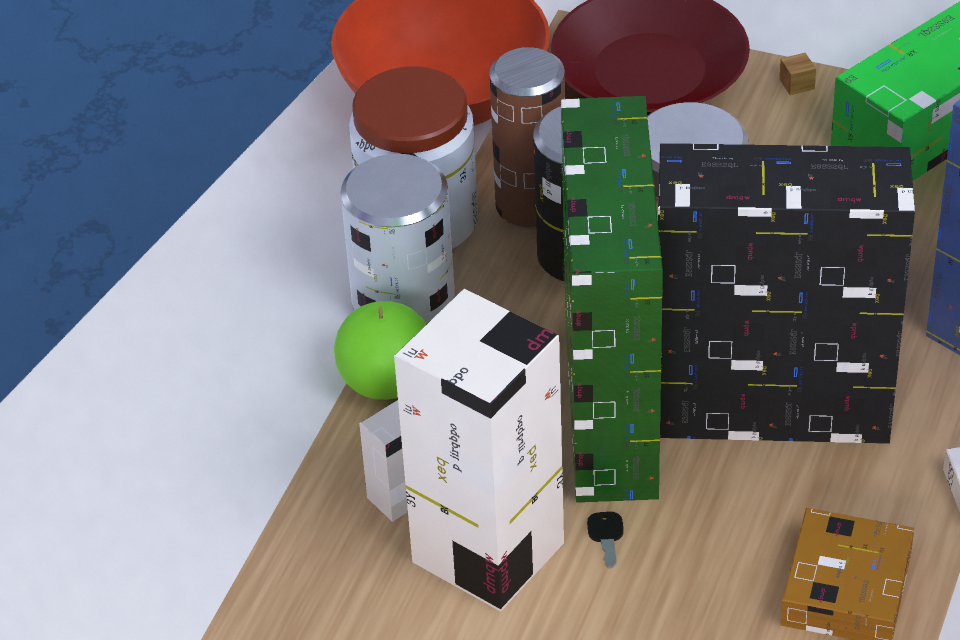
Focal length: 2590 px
measured depth of point <314, 117>:
2.01 m
the box seen at <482, 447> depth from viewpoint:
1.55 m
the can seen at <398, 234> depth (from camera):
1.76 m
depth of point <464, 179>:
1.85 m
